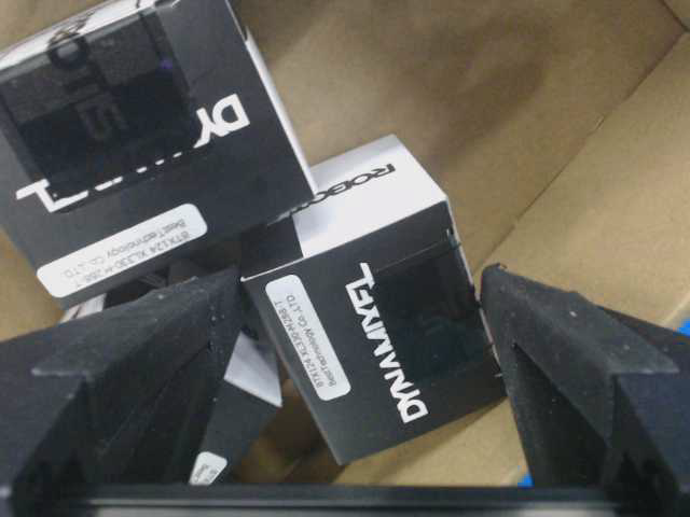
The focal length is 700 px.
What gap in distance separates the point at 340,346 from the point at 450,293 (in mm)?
27

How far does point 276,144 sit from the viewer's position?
5.23 inches

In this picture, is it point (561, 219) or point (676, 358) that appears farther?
point (561, 219)

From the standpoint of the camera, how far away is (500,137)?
0.200 metres

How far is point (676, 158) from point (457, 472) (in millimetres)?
98

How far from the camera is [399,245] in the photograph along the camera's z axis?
147 millimetres

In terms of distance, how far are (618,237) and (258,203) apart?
9.7 cm

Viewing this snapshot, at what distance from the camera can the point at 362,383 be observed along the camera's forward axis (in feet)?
0.532

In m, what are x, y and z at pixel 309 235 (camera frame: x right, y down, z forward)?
(-0.007, -0.007, 0.153)

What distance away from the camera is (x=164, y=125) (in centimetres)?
12.7

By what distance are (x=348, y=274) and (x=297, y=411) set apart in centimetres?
9.3

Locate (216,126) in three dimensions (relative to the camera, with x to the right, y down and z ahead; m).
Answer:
(-0.023, -0.026, 0.129)

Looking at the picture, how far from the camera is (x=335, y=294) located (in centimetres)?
15.0

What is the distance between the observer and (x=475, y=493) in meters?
0.074

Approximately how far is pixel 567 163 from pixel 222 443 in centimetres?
12.8

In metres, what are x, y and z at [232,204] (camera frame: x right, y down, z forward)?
(-0.021, -0.013, 0.137)

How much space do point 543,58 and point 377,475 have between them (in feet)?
0.413

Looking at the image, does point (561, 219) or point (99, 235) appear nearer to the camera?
point (99, 235)

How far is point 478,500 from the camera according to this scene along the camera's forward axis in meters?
0.072

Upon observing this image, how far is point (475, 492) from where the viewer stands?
74 mm

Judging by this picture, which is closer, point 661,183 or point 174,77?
point 174,77

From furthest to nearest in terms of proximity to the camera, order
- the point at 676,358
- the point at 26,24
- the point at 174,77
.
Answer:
the point at 26,24
the point at 174,77
the point at 676,358

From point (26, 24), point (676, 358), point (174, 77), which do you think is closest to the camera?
point (676, 358)
